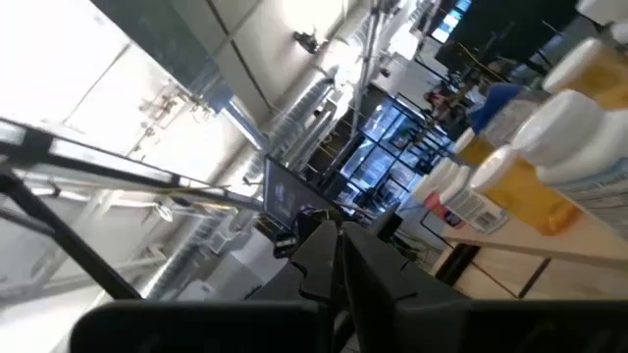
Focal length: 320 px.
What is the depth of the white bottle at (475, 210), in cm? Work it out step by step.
True span ≈ 6.6 cm
Edges: (452, 181), (492, 231)
Apparent span = √((492 − 452)² + (231 − 181)²) = 64 px
Depth = focal length × true span / apparent span = 320 × 6.6 / 64 = 33.0 cm
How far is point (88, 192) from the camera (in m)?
3.011
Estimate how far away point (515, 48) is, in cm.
372.0
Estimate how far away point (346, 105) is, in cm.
564.2
